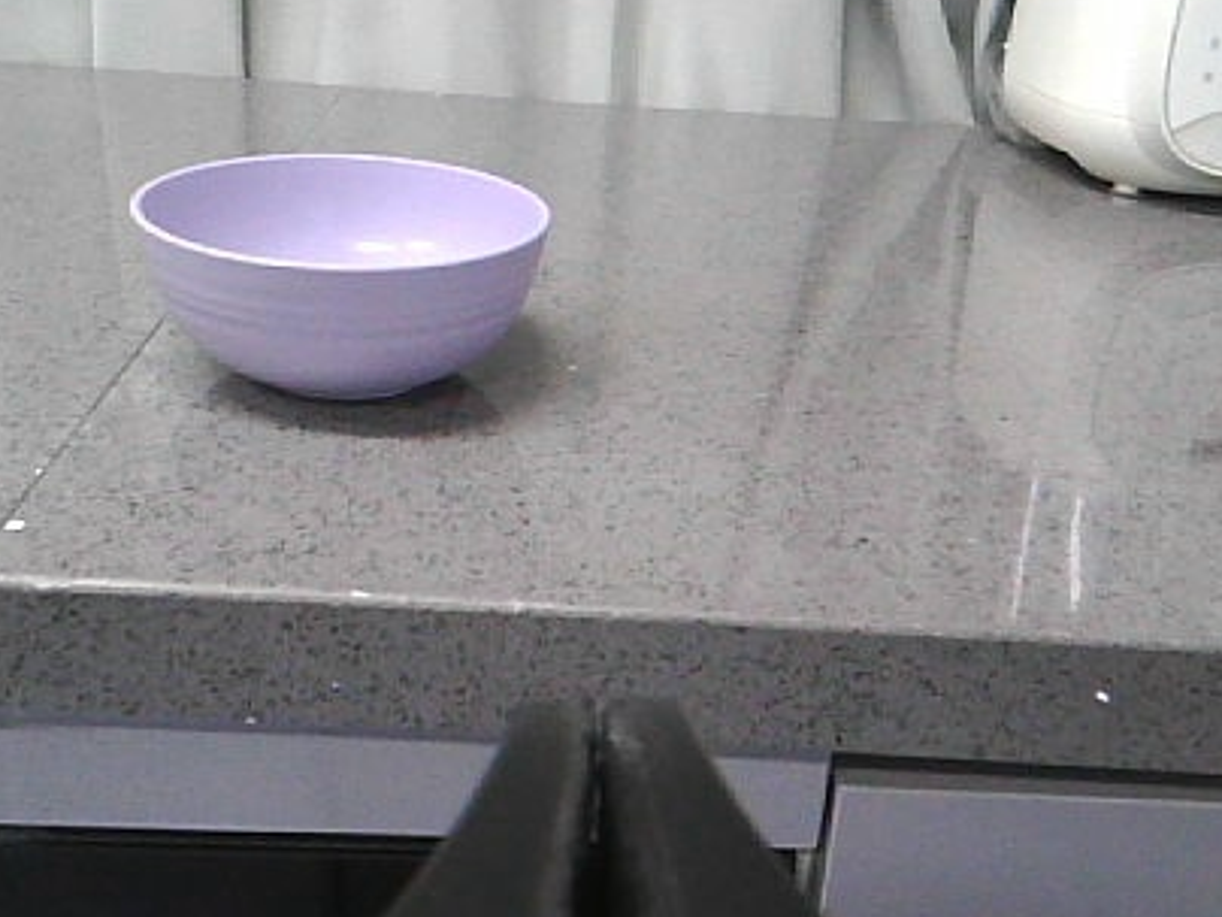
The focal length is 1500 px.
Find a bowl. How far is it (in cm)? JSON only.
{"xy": [334, 273], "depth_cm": 42.6}
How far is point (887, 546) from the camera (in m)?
0.42
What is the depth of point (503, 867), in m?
0.09
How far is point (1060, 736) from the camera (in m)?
0.39
